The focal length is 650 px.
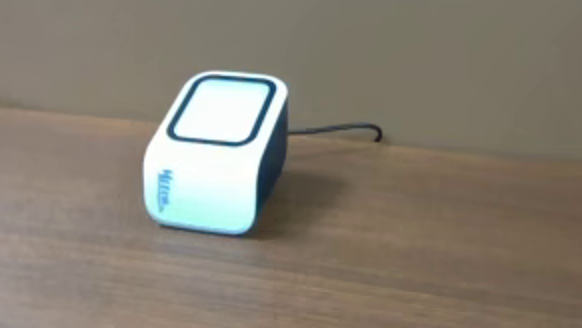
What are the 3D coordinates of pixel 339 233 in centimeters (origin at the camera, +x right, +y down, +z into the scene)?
(3.7, 5.2, 48.6)

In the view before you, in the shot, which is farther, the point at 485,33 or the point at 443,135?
the point at 443,135

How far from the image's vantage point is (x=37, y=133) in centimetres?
67.7

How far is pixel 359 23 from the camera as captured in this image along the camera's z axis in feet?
1.962

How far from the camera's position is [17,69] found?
729 millimetres

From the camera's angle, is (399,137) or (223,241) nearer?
(223,241)

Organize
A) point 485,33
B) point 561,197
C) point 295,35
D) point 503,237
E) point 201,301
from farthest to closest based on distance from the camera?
1. point 295,35
2. point 485,33
3. point 561,197
4. point 503,237
5. point 201,301

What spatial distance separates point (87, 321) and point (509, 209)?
0.323 m

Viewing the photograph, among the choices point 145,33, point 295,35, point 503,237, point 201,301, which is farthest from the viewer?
point 145,33

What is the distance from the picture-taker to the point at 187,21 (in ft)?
2.121

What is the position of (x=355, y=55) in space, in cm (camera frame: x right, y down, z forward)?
(6.2, -10.3, 61.2)

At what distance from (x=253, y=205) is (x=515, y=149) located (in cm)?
27.9

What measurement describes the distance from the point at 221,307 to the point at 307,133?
0.911 feet

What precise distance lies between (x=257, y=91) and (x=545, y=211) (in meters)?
0.249

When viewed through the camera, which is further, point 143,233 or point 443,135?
point 443,135

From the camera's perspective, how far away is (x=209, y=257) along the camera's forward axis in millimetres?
461

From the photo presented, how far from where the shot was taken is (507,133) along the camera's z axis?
60.1 cm

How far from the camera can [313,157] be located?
0.604 meters

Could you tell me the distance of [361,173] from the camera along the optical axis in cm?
57.6

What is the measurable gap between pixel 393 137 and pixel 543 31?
0.559ft

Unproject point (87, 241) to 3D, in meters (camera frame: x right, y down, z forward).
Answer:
(-0.149, 0.057, 0.485)

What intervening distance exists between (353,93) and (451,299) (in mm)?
272

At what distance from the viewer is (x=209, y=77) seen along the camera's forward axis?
1.786ft
